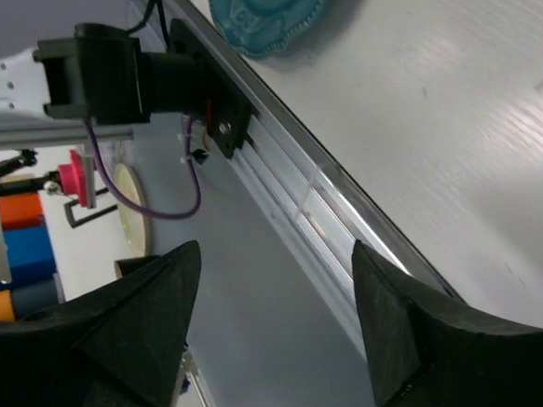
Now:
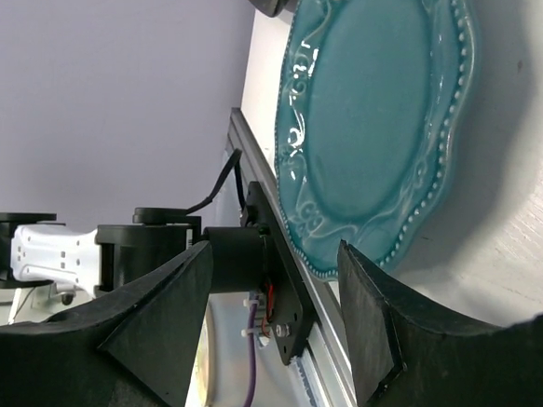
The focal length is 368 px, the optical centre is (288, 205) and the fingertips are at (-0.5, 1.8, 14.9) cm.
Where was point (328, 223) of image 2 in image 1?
[260, 19]
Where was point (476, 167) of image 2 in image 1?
out of view
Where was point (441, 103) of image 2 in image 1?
out of view
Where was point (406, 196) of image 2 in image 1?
out of view
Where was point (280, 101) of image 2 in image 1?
out of view
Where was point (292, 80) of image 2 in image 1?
out of view
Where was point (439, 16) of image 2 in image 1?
out of view
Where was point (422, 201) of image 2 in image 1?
out of view
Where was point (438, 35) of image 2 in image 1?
out of view
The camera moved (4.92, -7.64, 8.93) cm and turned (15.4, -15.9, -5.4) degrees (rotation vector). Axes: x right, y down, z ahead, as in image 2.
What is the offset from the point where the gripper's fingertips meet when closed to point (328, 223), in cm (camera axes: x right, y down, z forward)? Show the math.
In image 1: (260, 19)
Lens distortion: small
With the camera's turn undone = (260, 19) rotated by (-15.4, 15.9, 5.4) degrees = (374, 131)
Shift in y = 131 − 223 = -92 px
Pixels from centre = 131 − 205 = -74 px
Depth = (focal length × move down − pixels from centre × move ahead) / shift = (368 × (-7.64) − (-74) × 8.93) / (-92) = (-2811.52 − (-660.82)) / (-92) = -2150.7 / (-92) = 23.4 cm
Right of the camera = (x − centre x) × depth / focal length = (328 − 288) × 23.4 / 368 = 2.5 cm
Down from the camera = (y − centre y) × depth / focal length = (223 − 205) × 23.4 / 368 = 1.1 cm
From the fingertips = (right, down, depth) − fingertips = (2.5, 1.1, 23.4) − (-0.5, 1.8, 14.9) = (3.0, -0.7, 8.5) cm
Is that point where the fingertips would close? no
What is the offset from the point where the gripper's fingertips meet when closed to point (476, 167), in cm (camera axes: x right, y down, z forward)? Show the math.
In image 1: out of view, so can't triangulate
Depth ≈ 14.0 cm
Right of the camera = (x − centre x) × depth / focal length = (476 − 288) × 14.0 / 368 = 7.2 cm
Down from the camera = (y − centre y) × depth / focal length = (167 − 205) × 14.0 / 368 = -1.4 cm
From the fingertips = (right, down, depth) − fingertips = (7.2, -1.4, 14.0) − (-0.5, 1.8, 14.9) = (7.7, -3.2, -0.9) cm
Is that point where the fingertips would close? no
